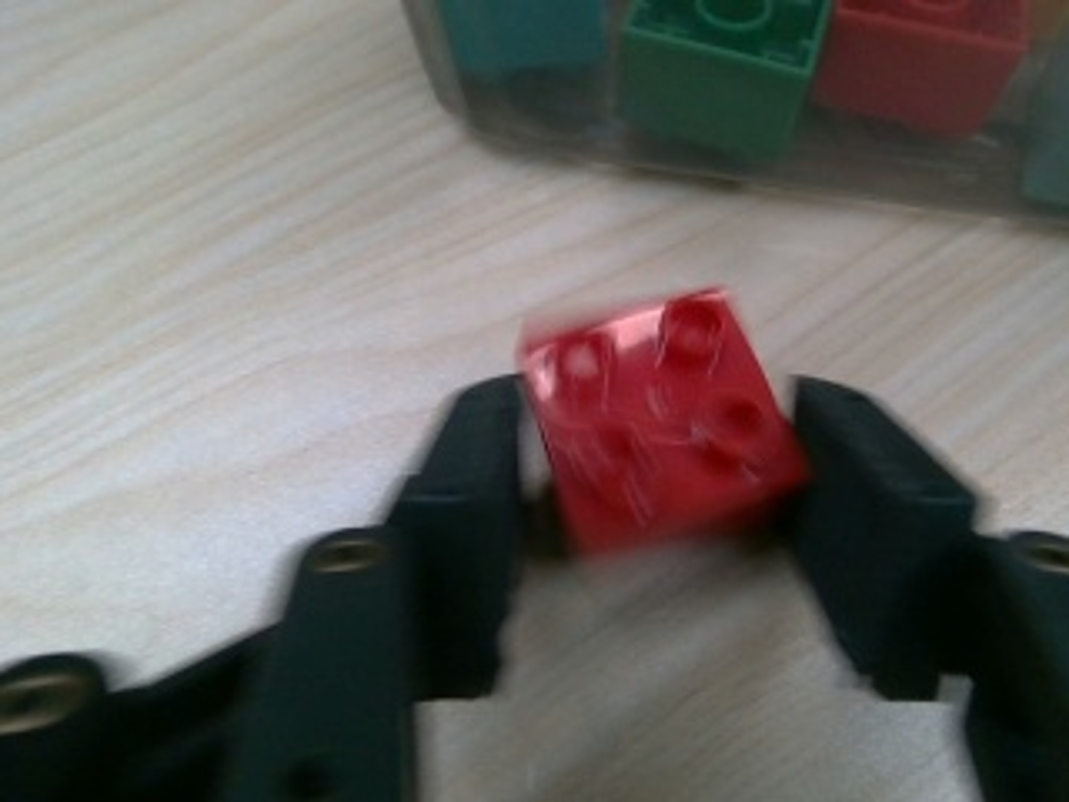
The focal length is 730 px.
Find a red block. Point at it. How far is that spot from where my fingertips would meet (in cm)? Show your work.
Where the fingertips would meet: pixel (656, 449), depth ~ 11.4 cm
Red block: pixel (656, 416), depth ~ 8.7 cm
Ahead = object depth - fingertip depth = 8.7 - 11.4 = -2.7 cm
Right of the fingertips ~ -0.2 cm
Down from the fingertips ~ -0.6 cm
Total distance = sqrt(ahead**2 + right**2 + down**2) = sqrt((-2.7)**2 + (-0.2)**2 + (-0.6)**2) = 2.8 cm
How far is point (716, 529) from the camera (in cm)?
10.6
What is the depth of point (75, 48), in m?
0.164
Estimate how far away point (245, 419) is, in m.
0.119
